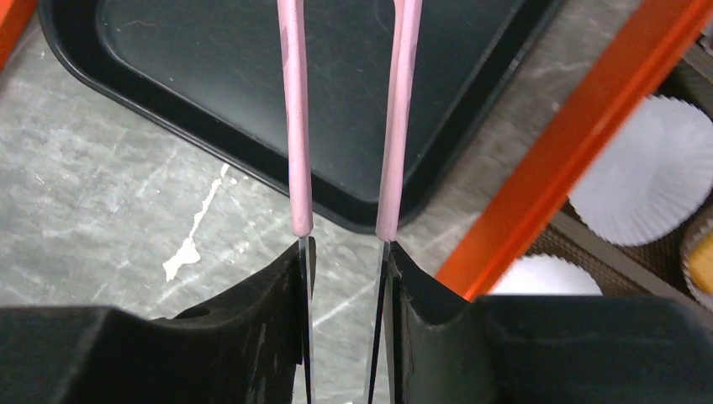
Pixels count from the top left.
In the camera image, does the pleated white paper cup @ (642, 189) fail to be on the gripper's right?
=> no
If I poke the orange tray @ (659, 31) on its left side, will it slide toward the centre of the photo?
=> no
If the pleated white paper cup @ (642, 189) were removed, would the number of items to the left of the gripper, from the camera's view, go down?
=> no
